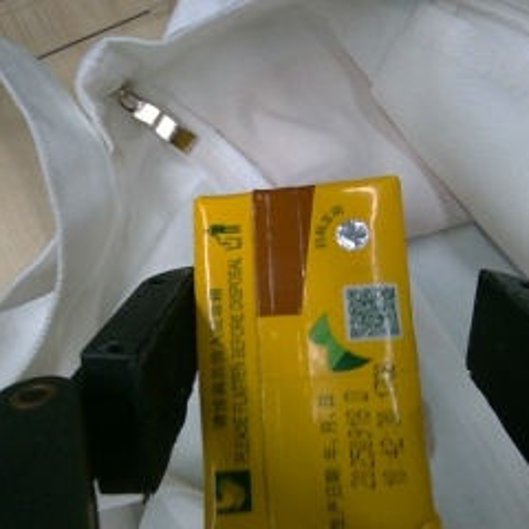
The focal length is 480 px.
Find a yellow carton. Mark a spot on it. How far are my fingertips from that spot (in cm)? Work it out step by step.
Where the fingertips would meet: at (326, 292), depth ≈ 11.2 cm
Yellow carton: at (314, 364), depth ≈ 9.7 cm
Forward = object depth − fingertip depth = 9.7 − 11.2 = -1.5 cm
Right of the fingertips ≈ -0.4 cm
Down from the fingertips ≈ 1.4 cm
Distance = √(forward² + right² + down²) = √((-1.5)² + (-0.4)² + 1.4²) = 2.1 cm
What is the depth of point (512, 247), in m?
0.188
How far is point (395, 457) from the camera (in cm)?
9.0
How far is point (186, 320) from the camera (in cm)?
8.4
